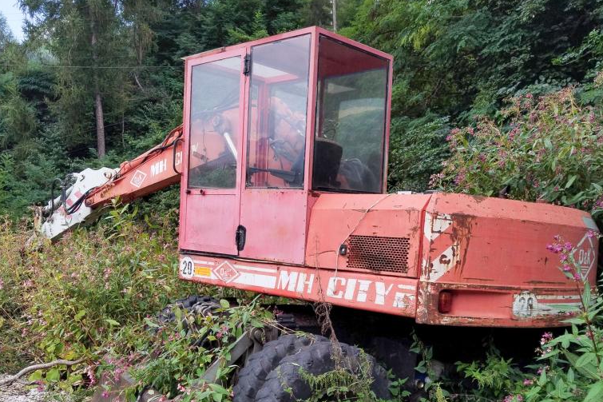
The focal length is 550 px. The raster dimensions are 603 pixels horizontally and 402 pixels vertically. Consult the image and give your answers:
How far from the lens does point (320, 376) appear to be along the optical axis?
2.71m

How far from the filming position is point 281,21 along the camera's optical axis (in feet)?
63.2

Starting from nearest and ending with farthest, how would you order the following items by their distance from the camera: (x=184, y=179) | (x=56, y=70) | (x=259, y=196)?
1. (x=259, y=196)
2. (x=184, y=179)
3. (x=56, y=70)

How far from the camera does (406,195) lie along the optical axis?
3032 millimetres

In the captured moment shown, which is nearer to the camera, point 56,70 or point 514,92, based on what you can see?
point 514,92

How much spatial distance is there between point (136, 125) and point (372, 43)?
361 inches

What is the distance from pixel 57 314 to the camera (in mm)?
4796

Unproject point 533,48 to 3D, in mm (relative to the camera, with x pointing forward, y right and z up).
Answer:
(9129, 3856, 2540)

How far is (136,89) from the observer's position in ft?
62.9

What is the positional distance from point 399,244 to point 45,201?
14.9 metres

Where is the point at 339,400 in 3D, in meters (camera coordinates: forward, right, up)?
(2.73, 0.19, -0.99)

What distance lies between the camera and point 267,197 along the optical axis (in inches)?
138

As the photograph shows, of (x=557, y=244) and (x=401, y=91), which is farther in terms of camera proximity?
(x=401, y=91)

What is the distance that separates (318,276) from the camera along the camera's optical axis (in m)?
3.12

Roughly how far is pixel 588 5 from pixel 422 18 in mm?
2822

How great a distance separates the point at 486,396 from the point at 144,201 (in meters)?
11.8

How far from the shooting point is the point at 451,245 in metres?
2.79

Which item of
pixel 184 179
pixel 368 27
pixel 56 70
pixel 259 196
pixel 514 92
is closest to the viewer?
pixel 259 196

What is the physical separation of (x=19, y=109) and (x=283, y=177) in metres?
18.0

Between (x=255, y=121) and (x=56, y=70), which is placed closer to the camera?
(x=255, y=121)

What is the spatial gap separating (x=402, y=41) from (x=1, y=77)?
17.8 m

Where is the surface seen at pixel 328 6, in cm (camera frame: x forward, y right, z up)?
(2437, 121, 861)

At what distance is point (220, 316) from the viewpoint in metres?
3.70
